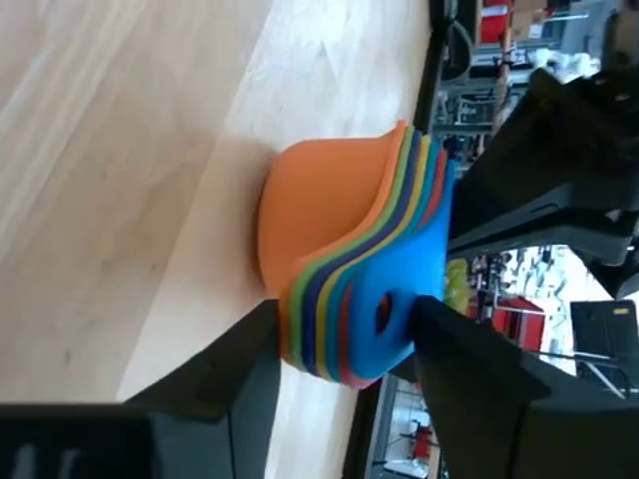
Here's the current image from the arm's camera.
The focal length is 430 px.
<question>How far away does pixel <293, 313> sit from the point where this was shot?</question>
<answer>3.7 in.</answer>
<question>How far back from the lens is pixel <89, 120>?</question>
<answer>3.9 in.</answer>
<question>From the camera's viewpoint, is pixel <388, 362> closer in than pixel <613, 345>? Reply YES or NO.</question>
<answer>YES.</answer>
